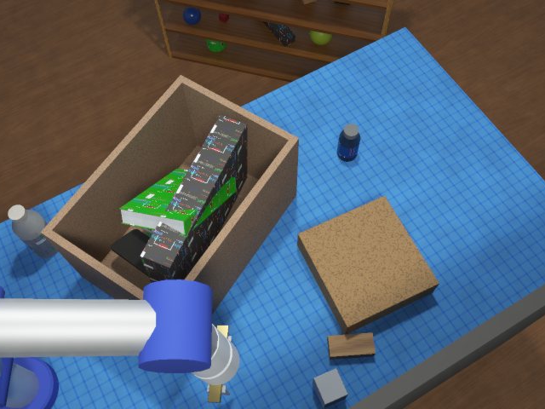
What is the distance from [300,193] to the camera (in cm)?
122.8

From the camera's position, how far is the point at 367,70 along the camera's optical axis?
1367 mm

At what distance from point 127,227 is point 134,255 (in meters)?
0.102

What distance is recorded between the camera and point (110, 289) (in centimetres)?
103.6

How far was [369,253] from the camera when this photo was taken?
110.3 centimetres

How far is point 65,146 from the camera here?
7.030 feet

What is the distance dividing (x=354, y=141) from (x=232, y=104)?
0.281 metres

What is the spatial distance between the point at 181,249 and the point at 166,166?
34.2 centimetres

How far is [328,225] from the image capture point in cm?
113.0

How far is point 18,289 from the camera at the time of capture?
114.6cm

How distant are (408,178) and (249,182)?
0.336 metres

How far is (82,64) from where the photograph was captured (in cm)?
230.9

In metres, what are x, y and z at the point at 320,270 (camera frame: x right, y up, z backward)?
(0.089, -0.122, -1.090)

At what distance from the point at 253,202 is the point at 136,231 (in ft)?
0.966

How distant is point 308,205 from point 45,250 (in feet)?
1.736

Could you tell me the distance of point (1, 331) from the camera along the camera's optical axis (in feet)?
2.115

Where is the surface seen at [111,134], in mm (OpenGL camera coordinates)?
(-595, 259, -2162)

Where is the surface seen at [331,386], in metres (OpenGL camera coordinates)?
(0.101, -0.310, -1.003)
